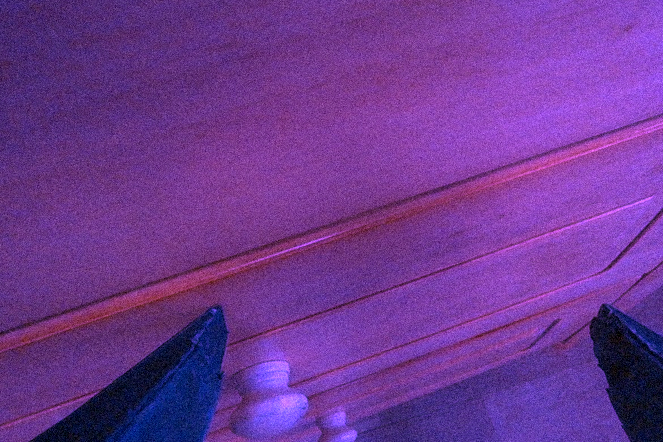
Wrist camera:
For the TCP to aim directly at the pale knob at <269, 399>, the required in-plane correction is 3.4 centimetres left and 3.9 centimetres down.
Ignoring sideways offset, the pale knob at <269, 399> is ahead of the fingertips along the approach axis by 0.7 centimetres.
